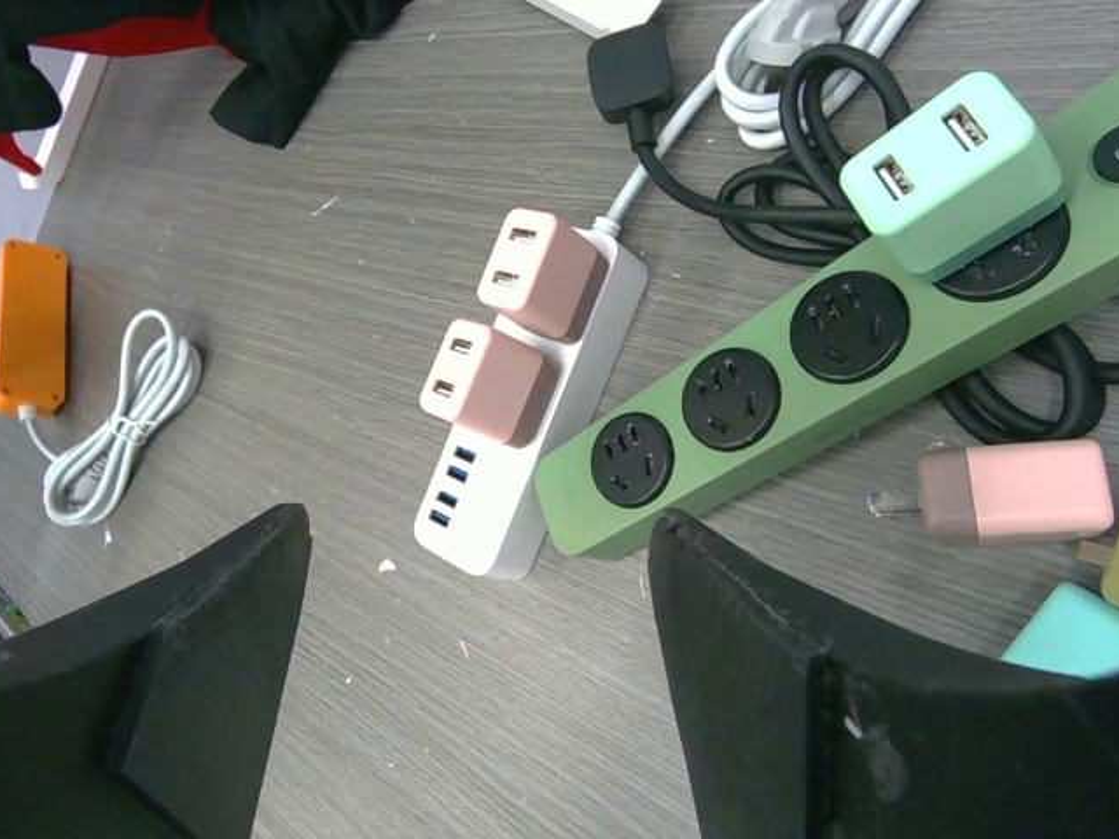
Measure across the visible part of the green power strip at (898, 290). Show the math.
Actual size ≈ 4.9 cm
Opposite edges: (867, 241), (953, 376)
Apparent size = sqrt((953 - 867)^2 + (376 - 241)^2) = 160 px
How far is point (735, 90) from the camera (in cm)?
30.7
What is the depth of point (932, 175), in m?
0.183
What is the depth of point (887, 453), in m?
0.271
